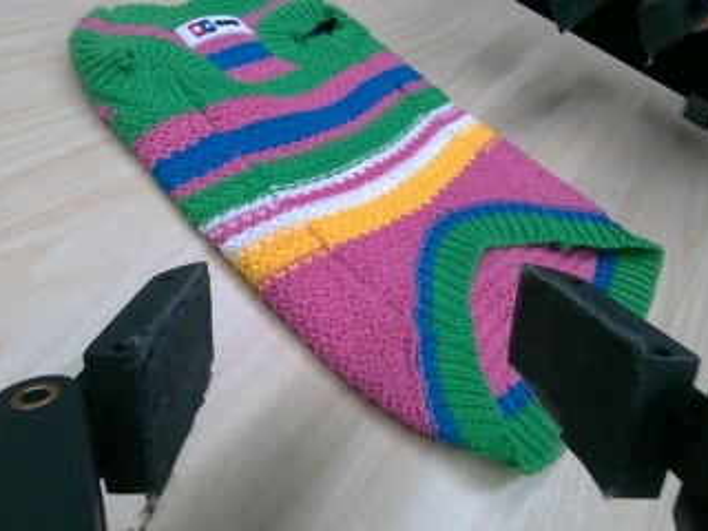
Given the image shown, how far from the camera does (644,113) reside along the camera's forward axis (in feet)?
1.15

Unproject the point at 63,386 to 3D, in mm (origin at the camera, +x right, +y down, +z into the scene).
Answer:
(-41, 17, 64)

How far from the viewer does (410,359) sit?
156 mm

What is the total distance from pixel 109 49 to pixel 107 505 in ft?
0.57

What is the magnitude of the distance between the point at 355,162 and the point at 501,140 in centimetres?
9.0

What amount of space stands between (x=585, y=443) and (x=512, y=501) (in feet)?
0.25

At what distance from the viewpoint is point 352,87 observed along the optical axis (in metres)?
0.24

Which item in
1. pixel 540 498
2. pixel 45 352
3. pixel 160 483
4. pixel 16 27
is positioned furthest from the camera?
pixel 16 27

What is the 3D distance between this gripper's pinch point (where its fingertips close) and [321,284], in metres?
0.05

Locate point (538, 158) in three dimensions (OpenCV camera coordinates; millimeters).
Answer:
(101, -59, 270)

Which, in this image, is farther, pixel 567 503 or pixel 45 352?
pixel 567 503

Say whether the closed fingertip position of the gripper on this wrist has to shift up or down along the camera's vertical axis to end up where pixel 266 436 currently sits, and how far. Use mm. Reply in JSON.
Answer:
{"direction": "down", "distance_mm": 41}

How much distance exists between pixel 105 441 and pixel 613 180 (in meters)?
0.29

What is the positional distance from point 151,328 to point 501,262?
161mm

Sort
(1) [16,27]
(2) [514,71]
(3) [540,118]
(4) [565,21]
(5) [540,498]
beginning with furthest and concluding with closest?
(2) [514,71], (3) [540,118], (4) [565,21], (1) [16,27], (5) [540,498]

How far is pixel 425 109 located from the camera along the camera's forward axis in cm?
24.8

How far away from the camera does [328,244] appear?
0.565 feet

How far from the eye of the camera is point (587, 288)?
90mm

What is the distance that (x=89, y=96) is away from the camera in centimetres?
18.8

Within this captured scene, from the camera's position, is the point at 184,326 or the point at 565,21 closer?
the point at 184,326

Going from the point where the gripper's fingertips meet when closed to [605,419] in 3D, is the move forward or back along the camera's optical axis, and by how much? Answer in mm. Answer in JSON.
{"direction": "back", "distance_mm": 37}

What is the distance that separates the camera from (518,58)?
1.126 feet

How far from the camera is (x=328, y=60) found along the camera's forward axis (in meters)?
0.25

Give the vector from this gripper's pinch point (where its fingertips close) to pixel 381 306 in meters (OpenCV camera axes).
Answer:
(0.007, 0.006, 0.049)

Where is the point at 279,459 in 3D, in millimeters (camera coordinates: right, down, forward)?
(-21, 53, 131)

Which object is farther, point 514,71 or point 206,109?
point 514,71
